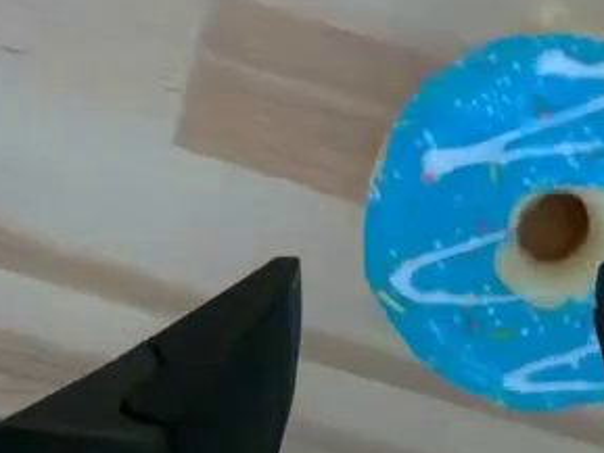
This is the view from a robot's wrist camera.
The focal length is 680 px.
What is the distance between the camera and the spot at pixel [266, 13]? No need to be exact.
About 15 cm from the camera.
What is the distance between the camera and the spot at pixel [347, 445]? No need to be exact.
About 18 cm from the camera.
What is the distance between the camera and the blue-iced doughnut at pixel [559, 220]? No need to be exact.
About 15 cm from the camera.
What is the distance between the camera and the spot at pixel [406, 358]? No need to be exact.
About 18 cm from the camera.
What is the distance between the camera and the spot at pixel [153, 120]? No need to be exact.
About 16 cm from the camera.
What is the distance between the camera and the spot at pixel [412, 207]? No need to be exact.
About 14 cm from the camera.
